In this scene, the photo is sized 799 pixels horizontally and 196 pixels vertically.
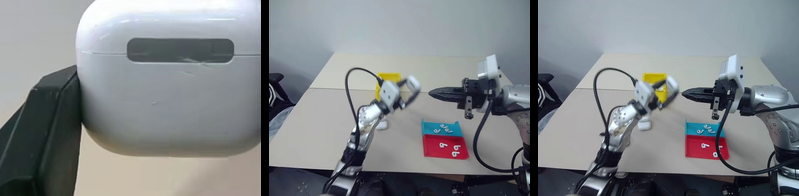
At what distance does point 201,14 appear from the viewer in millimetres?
80

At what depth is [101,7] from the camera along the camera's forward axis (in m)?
0.08

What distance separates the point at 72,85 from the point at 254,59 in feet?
0.14

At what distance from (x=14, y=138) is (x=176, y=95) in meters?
0.04

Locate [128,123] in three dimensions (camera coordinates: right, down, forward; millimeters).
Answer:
(0, 6, 89)

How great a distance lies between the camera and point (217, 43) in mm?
81

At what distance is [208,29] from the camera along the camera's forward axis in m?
0.08

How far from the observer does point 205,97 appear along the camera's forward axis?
0.09 metres

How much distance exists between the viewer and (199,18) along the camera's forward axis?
0.263ft

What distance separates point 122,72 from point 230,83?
0.081 feet

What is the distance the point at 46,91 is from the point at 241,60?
0.04m

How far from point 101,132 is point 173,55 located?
26 mm

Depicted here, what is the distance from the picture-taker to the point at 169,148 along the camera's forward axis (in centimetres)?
9.1

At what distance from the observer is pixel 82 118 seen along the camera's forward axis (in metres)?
0.09

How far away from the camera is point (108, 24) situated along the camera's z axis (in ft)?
0.27

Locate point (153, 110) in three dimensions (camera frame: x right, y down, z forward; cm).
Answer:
(0.6, 0.3, 8.7)

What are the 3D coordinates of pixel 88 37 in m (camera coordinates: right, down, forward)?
(-0.010, -0.014, 0.084)
